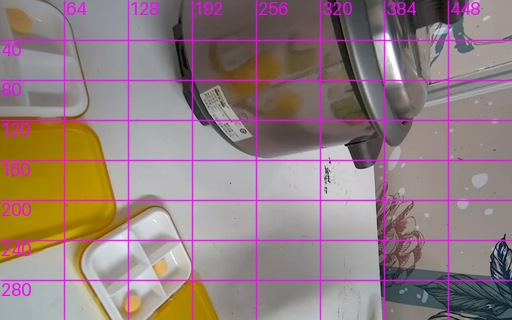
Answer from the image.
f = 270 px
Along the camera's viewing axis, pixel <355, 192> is 0.59 metres out.
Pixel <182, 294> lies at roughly 0.24 metres from the camera.
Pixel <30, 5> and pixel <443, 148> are 0.77 metres apart.
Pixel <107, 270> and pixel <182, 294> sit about 0.07 metres from each other.
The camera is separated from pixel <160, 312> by 0.22 metres.
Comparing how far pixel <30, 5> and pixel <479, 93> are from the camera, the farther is pixel <479, 93>.
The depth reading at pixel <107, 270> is 0.20 metres.
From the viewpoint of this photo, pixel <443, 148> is 0.65 metres away.
